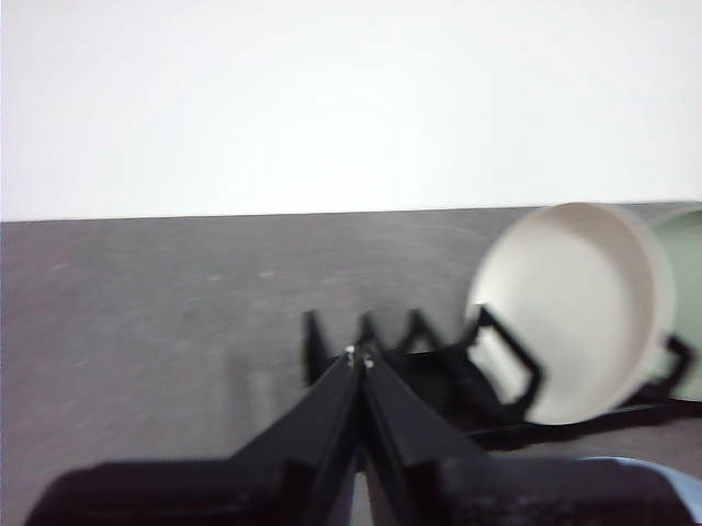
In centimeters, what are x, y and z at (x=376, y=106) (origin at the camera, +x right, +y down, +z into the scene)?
(2.8, -25.2, 80.0)

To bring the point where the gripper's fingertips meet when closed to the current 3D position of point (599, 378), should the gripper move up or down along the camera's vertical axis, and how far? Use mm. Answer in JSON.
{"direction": "down", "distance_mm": 64}

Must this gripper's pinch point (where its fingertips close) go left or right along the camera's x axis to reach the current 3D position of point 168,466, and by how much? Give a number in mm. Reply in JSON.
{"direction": "left", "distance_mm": 22}

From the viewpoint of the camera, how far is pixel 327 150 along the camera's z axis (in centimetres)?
81.2

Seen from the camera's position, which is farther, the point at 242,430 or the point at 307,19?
the point at 307,19

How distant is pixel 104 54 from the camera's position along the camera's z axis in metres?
0.66

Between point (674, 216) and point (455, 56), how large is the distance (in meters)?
0.42

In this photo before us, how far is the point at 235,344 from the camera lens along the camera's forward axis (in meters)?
0.52

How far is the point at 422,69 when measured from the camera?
31.16 inches

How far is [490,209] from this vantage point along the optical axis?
3.022 feet

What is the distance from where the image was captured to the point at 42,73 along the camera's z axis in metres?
0.65

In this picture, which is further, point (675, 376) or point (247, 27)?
point (247, 27)

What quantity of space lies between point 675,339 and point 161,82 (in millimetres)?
694

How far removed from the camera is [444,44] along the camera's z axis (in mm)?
782

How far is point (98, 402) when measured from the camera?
0.43 meters

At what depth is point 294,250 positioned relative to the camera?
714mm

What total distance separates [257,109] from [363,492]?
0.57m

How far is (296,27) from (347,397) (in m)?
0.72

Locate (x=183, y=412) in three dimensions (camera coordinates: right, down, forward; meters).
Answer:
(-0.150, 0.127, 0.427)

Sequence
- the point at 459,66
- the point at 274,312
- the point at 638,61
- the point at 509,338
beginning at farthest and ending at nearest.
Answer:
the point at 638,61, the point at 459,66, the point at 274,312, the point at 509,338

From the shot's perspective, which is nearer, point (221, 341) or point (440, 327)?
point (221, 341)

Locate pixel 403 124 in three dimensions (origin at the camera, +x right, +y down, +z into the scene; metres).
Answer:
(0.073, -0.231, 0.825)

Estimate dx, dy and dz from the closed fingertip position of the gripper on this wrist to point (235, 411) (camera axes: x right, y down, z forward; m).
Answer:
(-0.107, 0.102, 0.301)

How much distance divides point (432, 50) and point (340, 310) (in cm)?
45.5

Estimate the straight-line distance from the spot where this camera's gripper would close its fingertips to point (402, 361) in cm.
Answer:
35.1

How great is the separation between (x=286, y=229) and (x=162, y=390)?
37.0 cm

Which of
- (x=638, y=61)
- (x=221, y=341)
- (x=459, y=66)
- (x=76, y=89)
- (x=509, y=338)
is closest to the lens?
(x=509, y=338)
